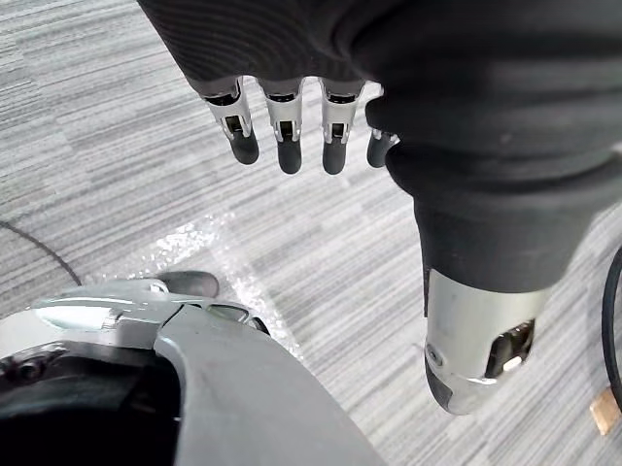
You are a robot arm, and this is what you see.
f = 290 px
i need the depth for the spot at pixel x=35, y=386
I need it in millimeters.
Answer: 128mm
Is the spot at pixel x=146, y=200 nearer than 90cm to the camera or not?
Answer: yep
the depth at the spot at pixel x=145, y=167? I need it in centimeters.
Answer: 49.1cm
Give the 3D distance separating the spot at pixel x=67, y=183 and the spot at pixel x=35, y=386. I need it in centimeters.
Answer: 45.2cm
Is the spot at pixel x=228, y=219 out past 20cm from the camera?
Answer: yep
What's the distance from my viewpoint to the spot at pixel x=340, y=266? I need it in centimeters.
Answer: 60.6cm
